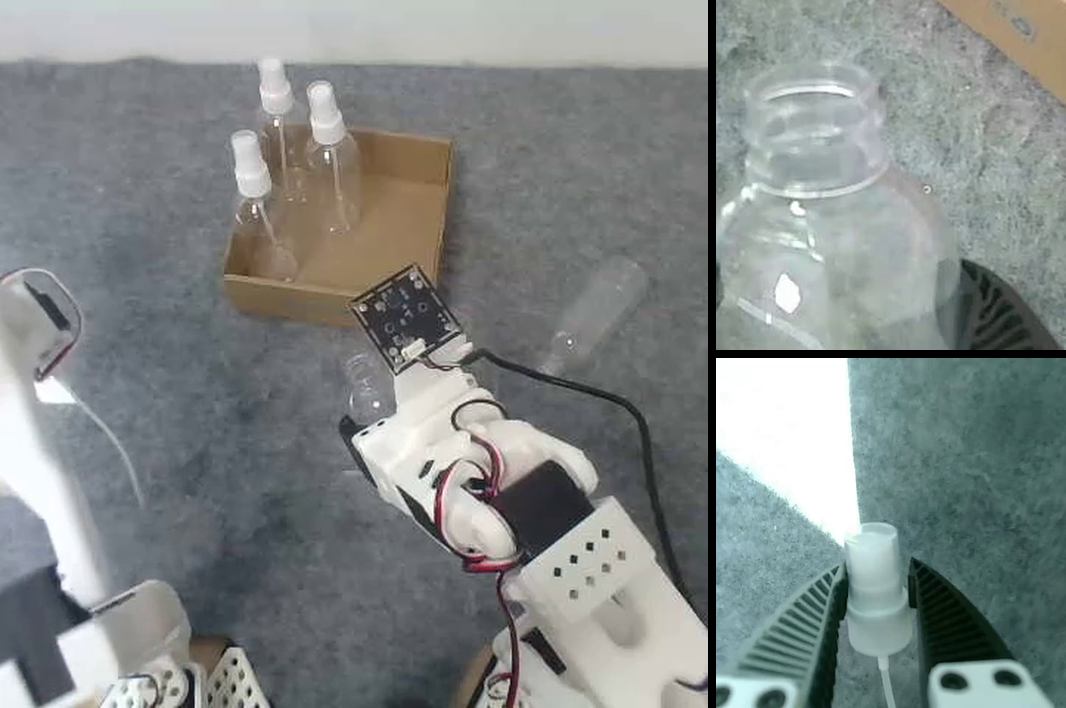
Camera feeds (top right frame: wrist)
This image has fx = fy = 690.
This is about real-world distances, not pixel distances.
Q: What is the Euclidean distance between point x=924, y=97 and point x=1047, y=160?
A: 5.0 centimetres
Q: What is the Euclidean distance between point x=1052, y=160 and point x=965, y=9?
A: 6.3 centimetres
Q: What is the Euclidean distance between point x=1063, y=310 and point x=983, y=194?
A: 4.7 centimetres
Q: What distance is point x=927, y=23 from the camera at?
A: 26.6 centimetres
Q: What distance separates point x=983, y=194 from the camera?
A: 24.9 centimetres
